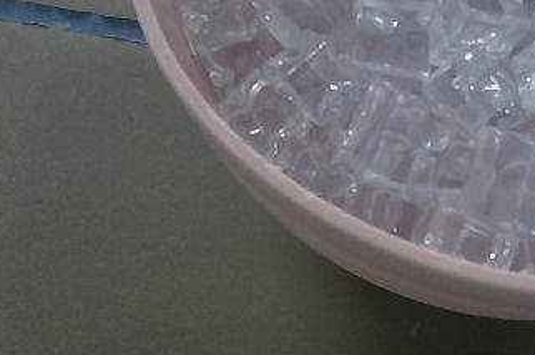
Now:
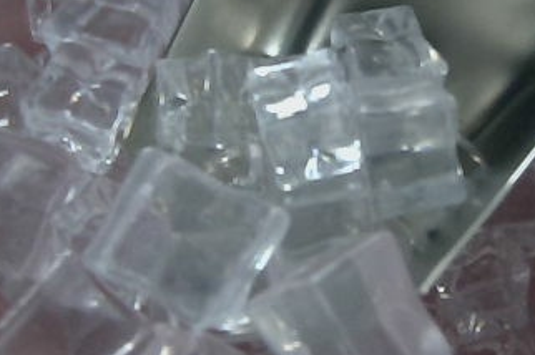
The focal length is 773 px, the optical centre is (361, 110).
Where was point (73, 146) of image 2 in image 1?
moved
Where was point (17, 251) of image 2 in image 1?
moved
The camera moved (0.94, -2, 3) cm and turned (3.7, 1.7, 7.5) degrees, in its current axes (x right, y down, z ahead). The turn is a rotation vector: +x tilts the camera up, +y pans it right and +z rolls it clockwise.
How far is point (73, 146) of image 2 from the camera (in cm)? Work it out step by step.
Same point in image 1: it moved, so can't triangulate
Depth ≈ 16.7 cm
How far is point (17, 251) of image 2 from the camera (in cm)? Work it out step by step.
Same point in image 1: it moved, so can't triangulate
Depth ≈ 15.0 cm
